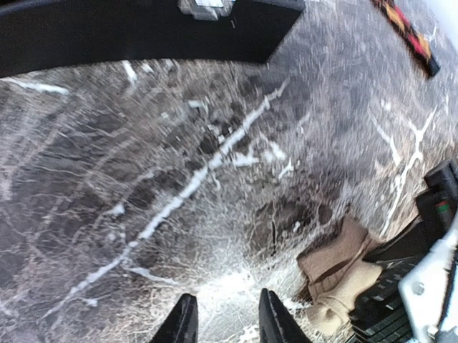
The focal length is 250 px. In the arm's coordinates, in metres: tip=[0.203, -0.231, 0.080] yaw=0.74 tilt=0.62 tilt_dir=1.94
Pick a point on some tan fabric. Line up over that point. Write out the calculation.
Tan fabric: at (326, 314)
Going straight down, the gripper lands at: (199, 264)
Error right in the image ≈ 0.087 m
Error up in the image ≈ -0.044 m
Image right, in the arm's axes = (cos(yaw), sin(yaw)) = (cos(0.74), sin(0.74)) = (0.738, 0.674)
Image up, in the arm's axes = (-sin(yaw), cos(yaw)) = (-0.674, 0.738)
Move = error right * image right + error up * image up = 0.087 * (0.738, 0.674) + (-0.044) * (-0.674, 0.738) = (0.094, 0.026) m
Goal = tip + move = (0.203, -0.231) + (0.094, 0.026) = (0.297, -0.205) m
Distance to move = sqrt(0.094^2 + 0.026^2) = 0.098 m
Lined up to begin with (within 0.02 m)? 0.098 >= 0.02, so no
